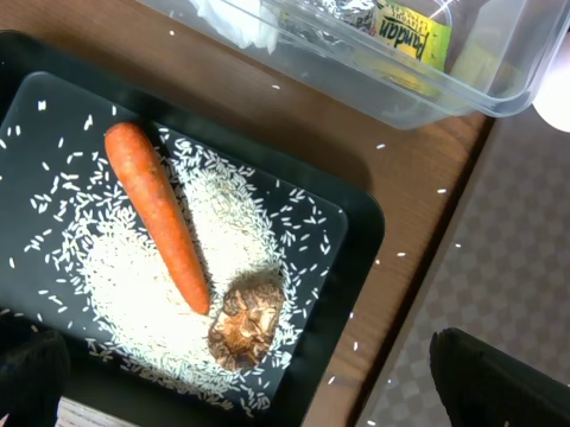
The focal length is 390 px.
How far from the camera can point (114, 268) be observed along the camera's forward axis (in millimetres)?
255

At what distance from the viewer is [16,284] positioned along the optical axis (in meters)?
0.243

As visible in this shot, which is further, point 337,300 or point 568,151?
point 568,151

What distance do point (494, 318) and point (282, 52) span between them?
25.0 cm

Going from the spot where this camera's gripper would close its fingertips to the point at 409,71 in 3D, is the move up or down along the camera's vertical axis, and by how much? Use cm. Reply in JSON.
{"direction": "up", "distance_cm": 10.5}

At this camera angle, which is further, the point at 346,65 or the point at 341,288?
the point at 341,288

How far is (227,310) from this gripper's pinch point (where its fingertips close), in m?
0.163

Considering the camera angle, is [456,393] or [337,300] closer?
[456,393]

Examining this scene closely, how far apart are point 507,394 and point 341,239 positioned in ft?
0.697

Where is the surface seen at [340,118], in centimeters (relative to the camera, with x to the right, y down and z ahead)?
(4.0, -7.0, 28.7)

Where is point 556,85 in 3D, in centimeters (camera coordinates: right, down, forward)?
(19.5, -9.2, 29.5)

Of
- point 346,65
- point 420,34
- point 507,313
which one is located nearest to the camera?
point 346,65

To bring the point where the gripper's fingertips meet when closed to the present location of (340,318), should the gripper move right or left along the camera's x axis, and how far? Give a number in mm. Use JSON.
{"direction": "right", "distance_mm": 46}

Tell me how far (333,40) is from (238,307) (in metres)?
0.167

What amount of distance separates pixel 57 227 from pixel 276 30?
7.48 inches

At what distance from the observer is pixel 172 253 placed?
0.800 ft

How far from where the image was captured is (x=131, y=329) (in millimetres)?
258

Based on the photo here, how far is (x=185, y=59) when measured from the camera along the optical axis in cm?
26.7

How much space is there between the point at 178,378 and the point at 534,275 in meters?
0.278

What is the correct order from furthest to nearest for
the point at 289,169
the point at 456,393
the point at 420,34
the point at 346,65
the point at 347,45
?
the point at 420,34
the point at 289,169
the point at 346,65
the point at 347,45
the point at 456,393

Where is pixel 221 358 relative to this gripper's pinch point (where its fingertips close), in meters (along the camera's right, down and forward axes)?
(-0.033, 0.063, 0.158)

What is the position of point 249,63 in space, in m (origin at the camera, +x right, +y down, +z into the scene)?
(-0.026, -0.108, 0.275)

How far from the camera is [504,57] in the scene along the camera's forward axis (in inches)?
8.84

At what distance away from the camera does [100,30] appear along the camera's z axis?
0.257 metres

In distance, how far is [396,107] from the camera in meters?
0.268

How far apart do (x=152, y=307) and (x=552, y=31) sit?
28.0 cm

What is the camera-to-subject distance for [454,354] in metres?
0.091
